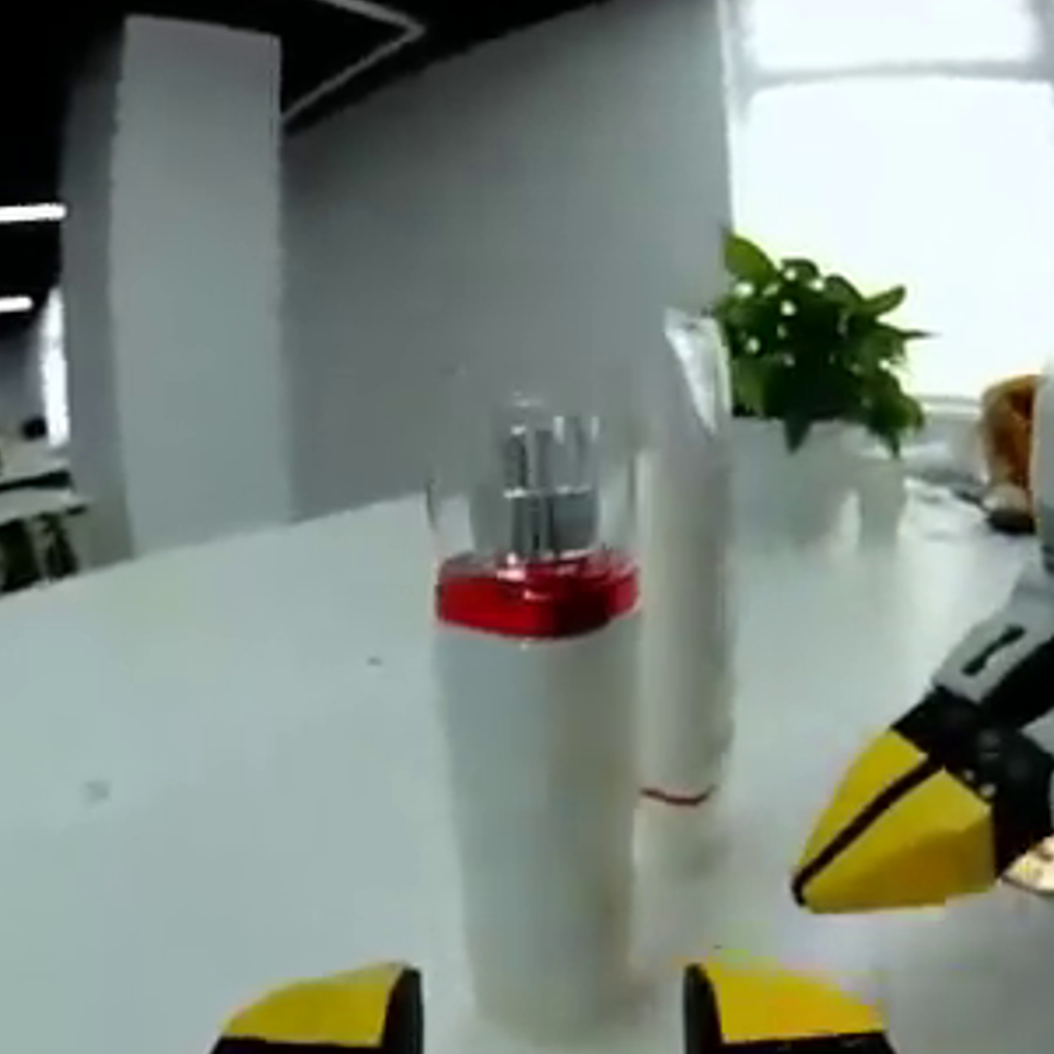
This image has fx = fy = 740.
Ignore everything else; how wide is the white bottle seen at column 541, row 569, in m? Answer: I'd estimate 0.043m.
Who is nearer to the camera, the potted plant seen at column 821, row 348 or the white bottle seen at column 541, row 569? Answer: Looks like the white bottle.
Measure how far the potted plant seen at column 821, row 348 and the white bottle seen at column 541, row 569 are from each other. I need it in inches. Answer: Around 32.0in.
